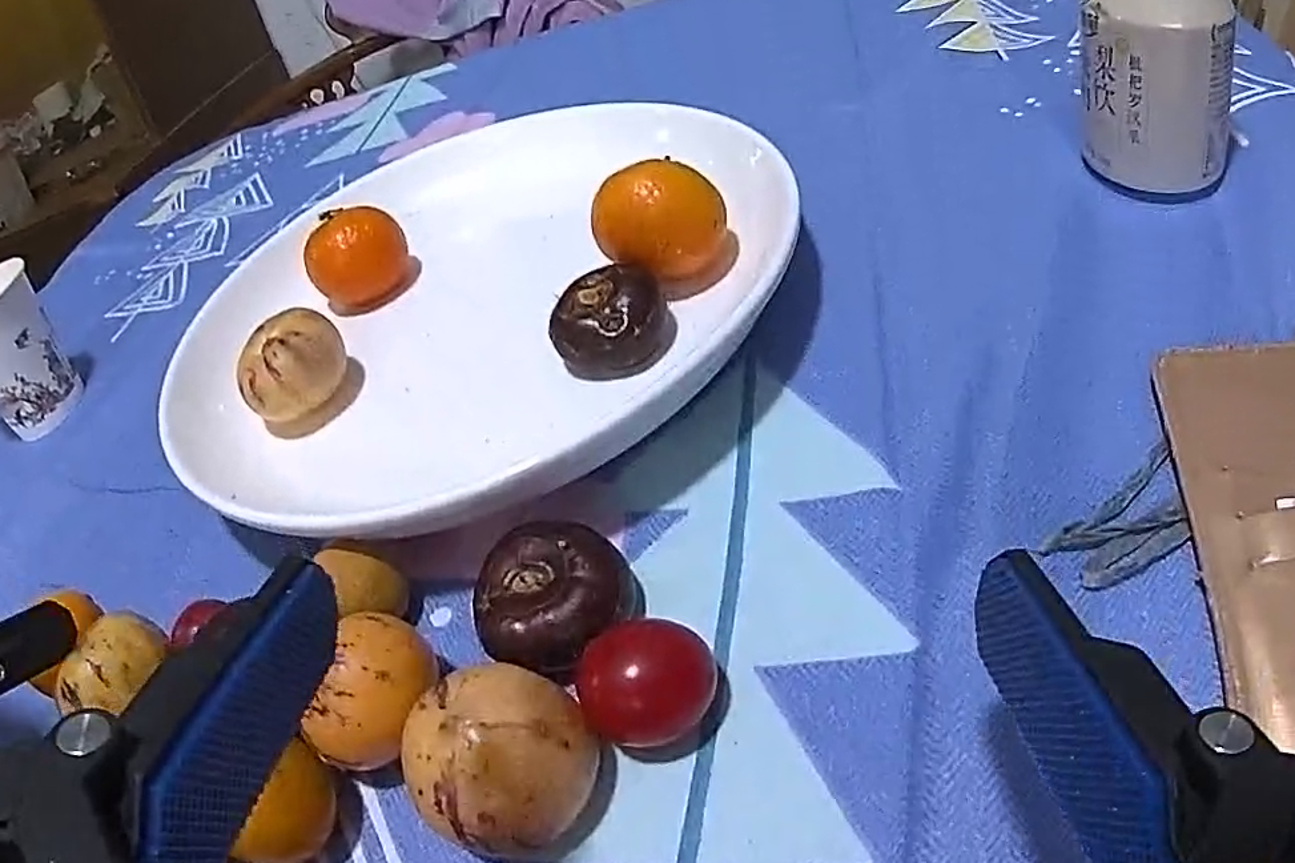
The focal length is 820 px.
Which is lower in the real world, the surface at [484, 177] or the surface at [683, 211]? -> the surface at [484, 177]
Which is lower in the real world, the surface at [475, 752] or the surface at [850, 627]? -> the surface at [850, 627]
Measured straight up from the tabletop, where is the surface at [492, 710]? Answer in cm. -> 3.4 centimetres
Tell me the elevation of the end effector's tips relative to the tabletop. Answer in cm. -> 7.0 centimetres
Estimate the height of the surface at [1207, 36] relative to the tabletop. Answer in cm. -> 6.7 centimetres
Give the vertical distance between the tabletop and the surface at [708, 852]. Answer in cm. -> 0.0 centimetres
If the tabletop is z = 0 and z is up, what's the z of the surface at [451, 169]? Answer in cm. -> 2.3 centimetres
